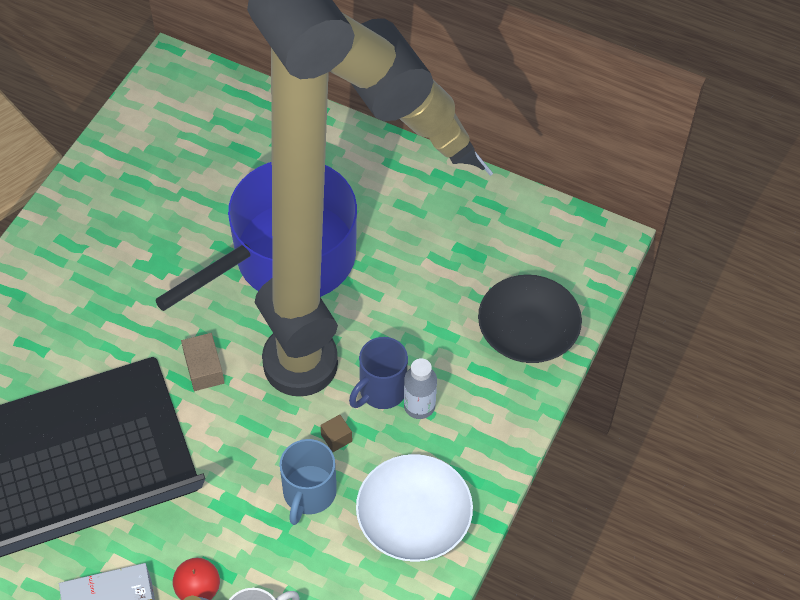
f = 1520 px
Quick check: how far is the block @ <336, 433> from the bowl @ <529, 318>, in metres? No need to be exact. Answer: roughly 0.4 metres
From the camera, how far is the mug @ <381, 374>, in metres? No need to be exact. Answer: roughly 2.3 metres
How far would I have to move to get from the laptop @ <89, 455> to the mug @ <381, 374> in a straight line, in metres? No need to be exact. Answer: roughly 0.5 metres
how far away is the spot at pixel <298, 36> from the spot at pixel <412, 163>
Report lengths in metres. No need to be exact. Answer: roughly 0.9 metres
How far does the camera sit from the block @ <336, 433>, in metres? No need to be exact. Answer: roughly 2.2 metres
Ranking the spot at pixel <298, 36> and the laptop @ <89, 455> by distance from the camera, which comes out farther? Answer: the laptop @ <89, 455>
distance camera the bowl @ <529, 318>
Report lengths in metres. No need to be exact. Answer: roughly 2.4 metres
